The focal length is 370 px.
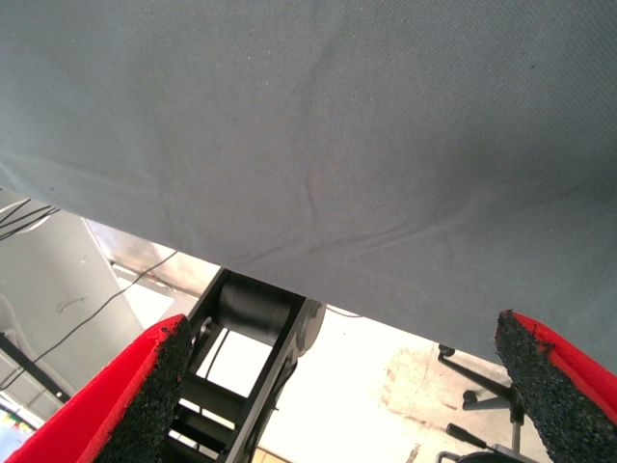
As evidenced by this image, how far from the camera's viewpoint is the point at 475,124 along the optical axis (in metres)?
0.15

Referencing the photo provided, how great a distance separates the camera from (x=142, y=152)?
0.824 ft

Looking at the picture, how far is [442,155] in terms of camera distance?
169mm

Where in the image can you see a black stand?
[252,367]

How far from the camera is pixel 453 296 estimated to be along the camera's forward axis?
0.725ft

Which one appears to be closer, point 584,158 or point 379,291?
point 584,158

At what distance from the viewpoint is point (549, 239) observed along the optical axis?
0.569 feet

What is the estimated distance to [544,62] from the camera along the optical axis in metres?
0.13

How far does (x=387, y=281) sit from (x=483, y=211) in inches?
3.08

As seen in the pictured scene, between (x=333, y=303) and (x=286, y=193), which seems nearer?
(x=286, y=193)

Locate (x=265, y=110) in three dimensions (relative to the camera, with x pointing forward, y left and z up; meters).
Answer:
(0.191, 0.023, 0.066)

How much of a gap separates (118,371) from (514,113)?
15.9cm

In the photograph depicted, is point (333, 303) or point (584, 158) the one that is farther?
point (333, 303)

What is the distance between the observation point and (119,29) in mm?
195

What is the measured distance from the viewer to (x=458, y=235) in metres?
0.19

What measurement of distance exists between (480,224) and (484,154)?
0.04 metres

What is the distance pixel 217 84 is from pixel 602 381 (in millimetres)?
193

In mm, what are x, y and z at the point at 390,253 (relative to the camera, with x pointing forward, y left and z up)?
(219, -47, -9)
